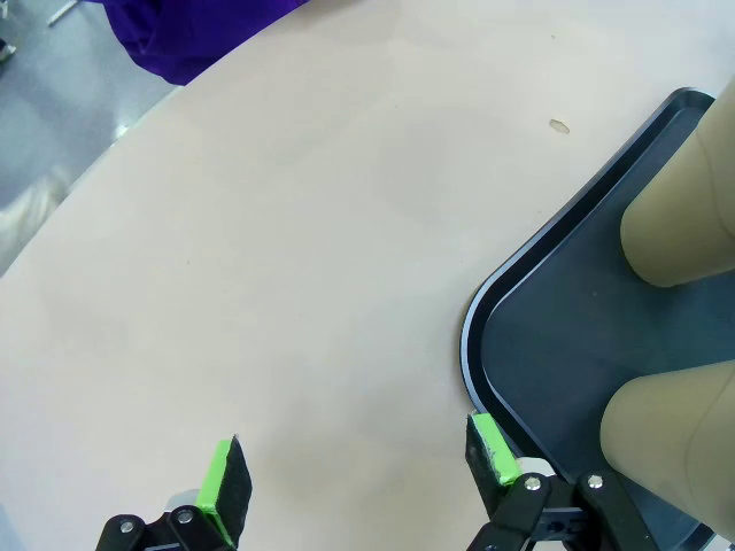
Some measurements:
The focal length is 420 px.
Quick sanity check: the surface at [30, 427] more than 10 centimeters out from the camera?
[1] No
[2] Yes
2
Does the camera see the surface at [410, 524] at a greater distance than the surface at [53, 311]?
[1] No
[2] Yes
1
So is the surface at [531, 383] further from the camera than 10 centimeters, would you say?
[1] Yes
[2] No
1
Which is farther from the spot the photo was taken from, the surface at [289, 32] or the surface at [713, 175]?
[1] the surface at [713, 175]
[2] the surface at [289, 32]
2
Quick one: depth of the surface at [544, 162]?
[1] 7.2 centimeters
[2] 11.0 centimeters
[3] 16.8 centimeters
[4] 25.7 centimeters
4
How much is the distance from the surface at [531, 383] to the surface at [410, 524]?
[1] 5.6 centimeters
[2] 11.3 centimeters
2
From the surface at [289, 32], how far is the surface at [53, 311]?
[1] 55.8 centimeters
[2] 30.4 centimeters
2
